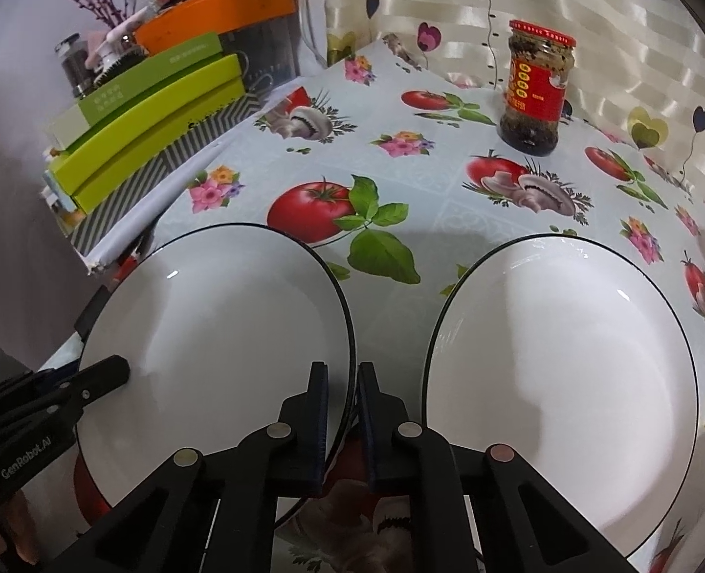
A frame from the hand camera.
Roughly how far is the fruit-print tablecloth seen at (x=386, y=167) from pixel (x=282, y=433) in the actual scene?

Looks like 22.6 centimeters.

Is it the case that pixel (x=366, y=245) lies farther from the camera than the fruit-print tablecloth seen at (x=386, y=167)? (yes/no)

no

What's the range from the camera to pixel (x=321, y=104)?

I'd say 30.6 centimeters.

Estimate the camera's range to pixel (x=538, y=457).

Its depth is about 10.7 centimeters.

